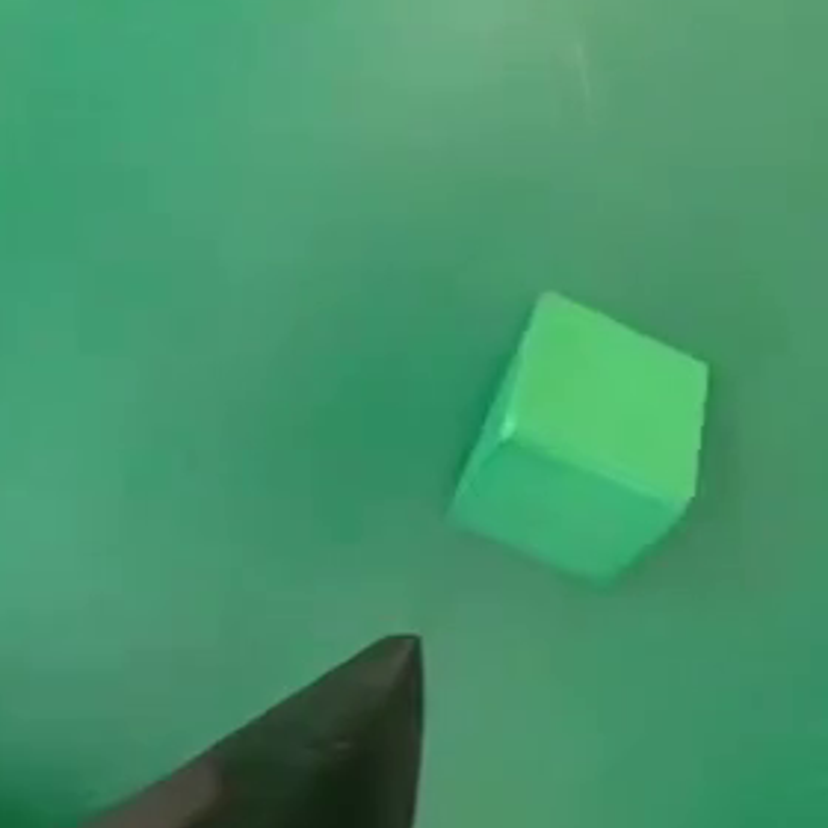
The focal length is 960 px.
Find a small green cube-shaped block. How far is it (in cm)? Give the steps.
Position in the image: (586, 459)
Edge pixels: (545, 559), (643, 334)
Size in pixels = √((643 − 545)² + (559 − 334)²) = 245 px
True size ≈ 4.2 cm
Distance = focal length × true size ÷ size in pixels = 960 × 4.2 ÷ 245 = 16.5 cm
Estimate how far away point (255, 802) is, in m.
0.066
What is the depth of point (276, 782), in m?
0.069
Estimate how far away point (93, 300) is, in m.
0.152
